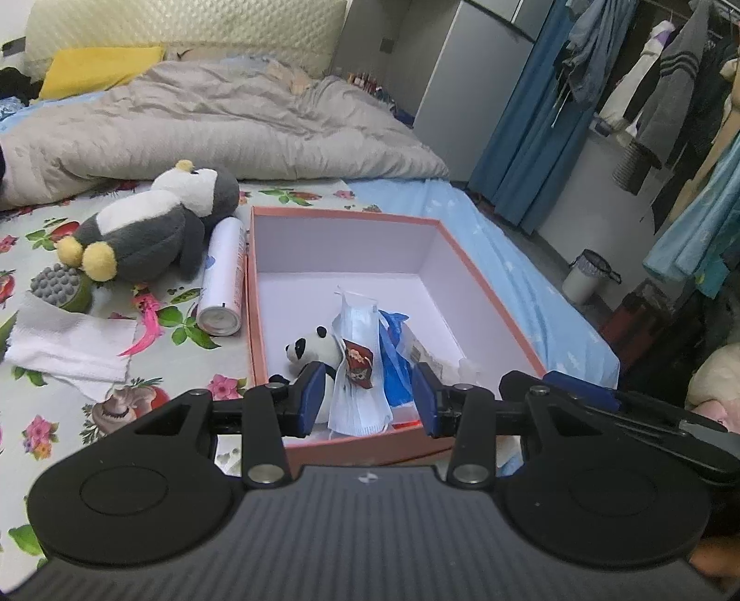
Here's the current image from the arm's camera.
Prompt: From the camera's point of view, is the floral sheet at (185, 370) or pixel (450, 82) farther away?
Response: pixel (450, 82)

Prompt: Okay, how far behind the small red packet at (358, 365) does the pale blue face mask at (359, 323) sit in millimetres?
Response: 57

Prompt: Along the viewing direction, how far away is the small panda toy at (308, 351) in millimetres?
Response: 385

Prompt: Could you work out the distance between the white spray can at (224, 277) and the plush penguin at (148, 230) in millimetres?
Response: 123

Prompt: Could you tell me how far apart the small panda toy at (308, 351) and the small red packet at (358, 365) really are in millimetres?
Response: 58

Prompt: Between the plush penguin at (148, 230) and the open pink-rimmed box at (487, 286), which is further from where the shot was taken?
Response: open pink-rimmed box

